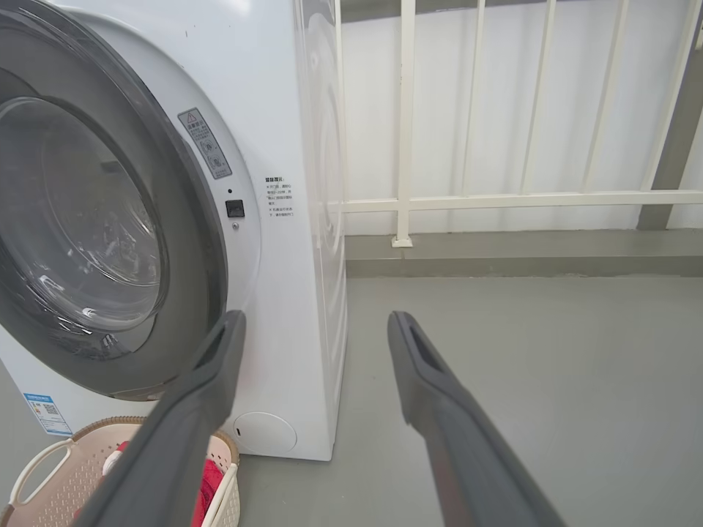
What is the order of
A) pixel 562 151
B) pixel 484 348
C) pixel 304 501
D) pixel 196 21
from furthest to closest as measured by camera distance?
1. pixel 562 151
2. pixel 484 348
3. pixel 304 501
4. pixel 196 21

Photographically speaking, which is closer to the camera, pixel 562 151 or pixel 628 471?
pixel 628 471

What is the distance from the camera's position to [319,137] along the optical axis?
0.443 m

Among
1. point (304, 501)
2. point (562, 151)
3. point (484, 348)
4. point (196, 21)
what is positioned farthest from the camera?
point (562, 151)

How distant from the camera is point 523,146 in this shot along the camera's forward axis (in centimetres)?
125.9

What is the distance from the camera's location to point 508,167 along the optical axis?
1.278 meters

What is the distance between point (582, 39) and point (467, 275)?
0.753 metres

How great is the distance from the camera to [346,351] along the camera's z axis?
0.876 metres

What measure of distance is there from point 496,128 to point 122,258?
3.802ft

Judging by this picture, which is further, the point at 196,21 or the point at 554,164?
the point at 554,164

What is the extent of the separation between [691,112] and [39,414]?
6.157 feet

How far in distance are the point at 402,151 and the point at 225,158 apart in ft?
2.921

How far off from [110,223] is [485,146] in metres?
1.139

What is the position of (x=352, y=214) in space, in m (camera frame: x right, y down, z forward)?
(0.000, -0.179, 1.356)

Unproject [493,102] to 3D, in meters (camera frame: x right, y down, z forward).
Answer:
(0.431, -0.495, 1.206)

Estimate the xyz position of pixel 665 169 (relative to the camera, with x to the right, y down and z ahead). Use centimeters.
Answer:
(99.8, -29.8, 127.0)

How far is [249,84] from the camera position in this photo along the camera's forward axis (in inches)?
14.09

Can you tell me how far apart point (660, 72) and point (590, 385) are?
3.295 ft

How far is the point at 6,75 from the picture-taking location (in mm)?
341

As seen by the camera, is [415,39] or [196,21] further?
[415,39]

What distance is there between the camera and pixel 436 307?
106.9cm

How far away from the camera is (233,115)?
0.368 meters

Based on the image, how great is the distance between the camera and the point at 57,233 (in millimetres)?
492
